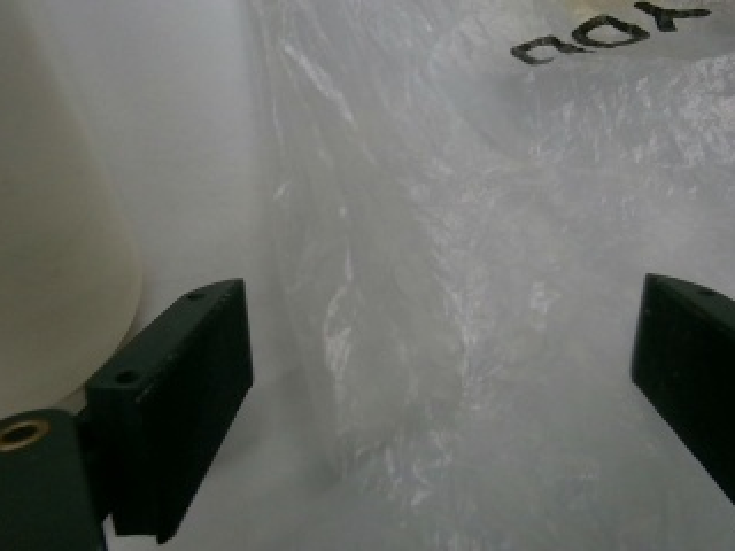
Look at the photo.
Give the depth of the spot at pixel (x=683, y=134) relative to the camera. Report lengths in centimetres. Somewhere near 17.2 cm.
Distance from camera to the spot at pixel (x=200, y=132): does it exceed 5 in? Yep.
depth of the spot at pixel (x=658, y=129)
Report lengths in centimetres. Roughly 17.3 cm from the viewpoint.
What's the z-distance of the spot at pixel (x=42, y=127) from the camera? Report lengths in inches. Maybe 6.4 in.
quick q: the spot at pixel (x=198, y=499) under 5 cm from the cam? Nope.
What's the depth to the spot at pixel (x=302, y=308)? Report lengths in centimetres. It's roughly 13.0 cm from the lens.
